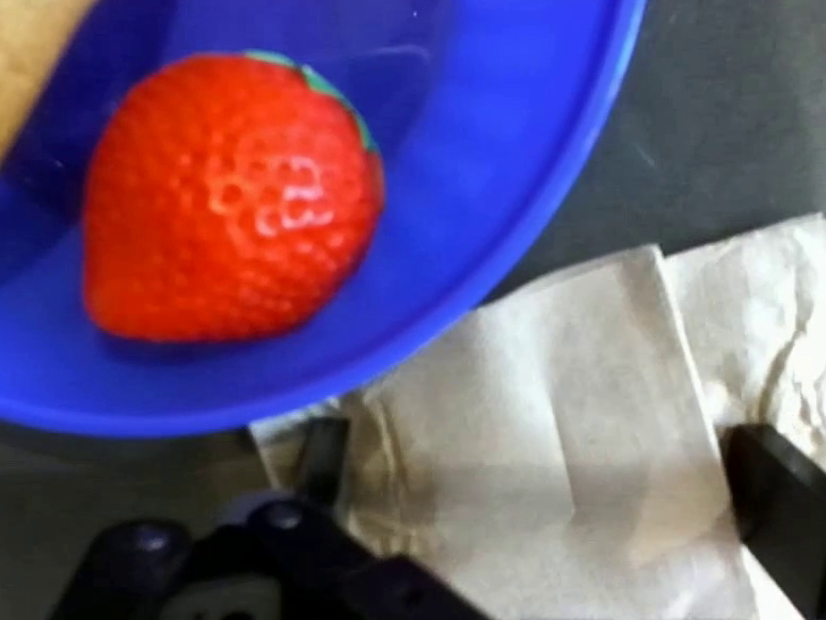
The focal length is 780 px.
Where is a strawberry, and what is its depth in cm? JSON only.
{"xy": [232, 206], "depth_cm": 10.3}
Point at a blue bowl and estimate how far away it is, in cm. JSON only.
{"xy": [478, 70], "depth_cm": 13.1}
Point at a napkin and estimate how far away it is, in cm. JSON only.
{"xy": [535, 462], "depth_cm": 15.7}
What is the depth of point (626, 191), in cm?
14.8
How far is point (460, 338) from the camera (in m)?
0.152
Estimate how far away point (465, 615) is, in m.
0.089
